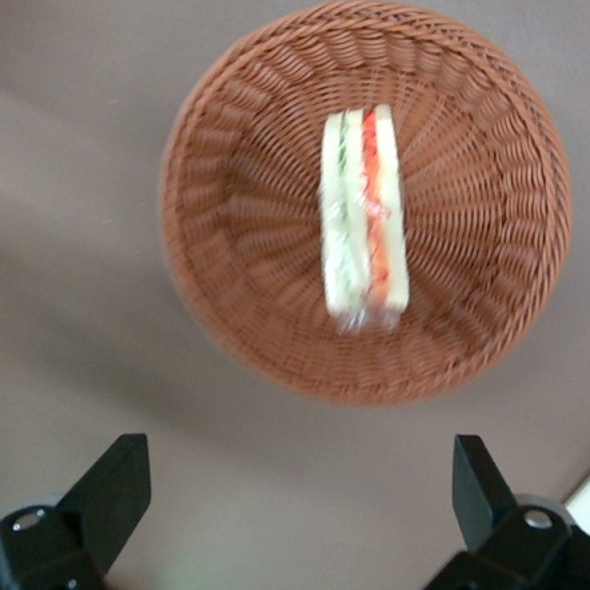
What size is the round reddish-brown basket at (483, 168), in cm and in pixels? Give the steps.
Actual size ≈ 28.7 cm
Edge pixels: (163, 202), (569, 202)
Size in pixels = 569 - 163 = 406 px
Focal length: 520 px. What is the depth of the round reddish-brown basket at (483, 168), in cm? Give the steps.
Distance from the camera = focal length * actual size / size in pixels = 520 * 28.7 / 406 = 36.8 cm
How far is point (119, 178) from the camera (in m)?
0.430
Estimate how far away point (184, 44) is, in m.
0.392
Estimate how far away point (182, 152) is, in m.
0.368
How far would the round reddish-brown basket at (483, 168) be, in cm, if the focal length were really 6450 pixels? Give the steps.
Distance from the camera = focal length * actual size / size in pixels = 6450 * 28.7 / 406 = 455.9 cm
